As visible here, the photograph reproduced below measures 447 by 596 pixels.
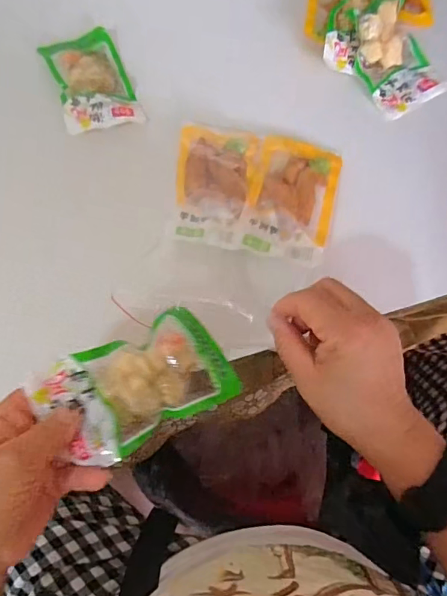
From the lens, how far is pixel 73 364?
318 mm

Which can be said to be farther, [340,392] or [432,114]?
[432,114]

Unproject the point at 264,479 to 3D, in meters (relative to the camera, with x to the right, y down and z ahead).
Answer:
(0.060, 0.266, 0.691)

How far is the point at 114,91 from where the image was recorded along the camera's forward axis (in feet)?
1.656

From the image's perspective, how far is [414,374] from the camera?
2.253 ft

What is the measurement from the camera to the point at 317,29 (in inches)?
20.62

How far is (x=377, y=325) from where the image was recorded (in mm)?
308

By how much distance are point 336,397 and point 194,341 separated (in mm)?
103

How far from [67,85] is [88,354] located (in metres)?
0.324

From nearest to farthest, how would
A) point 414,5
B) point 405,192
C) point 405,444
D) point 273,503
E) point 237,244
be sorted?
1. point 405,444
2. point 237,244
3. point 405,192
4. point 414,5
5. point 273,503

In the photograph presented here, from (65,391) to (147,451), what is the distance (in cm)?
17.4

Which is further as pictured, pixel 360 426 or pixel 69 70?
pixel 69 70

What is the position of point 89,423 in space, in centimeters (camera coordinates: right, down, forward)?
(-8.7, 8.1, 30.5)

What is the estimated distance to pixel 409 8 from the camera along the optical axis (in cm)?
55.0

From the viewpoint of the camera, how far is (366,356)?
0.988 feet

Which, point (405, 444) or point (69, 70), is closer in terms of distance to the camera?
point (405, 444)

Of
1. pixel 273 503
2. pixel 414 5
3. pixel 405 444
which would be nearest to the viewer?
pixel 405 444

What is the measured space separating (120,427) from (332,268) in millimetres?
231

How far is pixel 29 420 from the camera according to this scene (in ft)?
0.967

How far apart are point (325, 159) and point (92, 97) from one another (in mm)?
244

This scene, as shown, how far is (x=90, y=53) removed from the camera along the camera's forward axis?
1.730ft

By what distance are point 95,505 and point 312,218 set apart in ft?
1.148

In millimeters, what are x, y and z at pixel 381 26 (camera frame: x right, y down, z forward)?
(161, -276, 499)
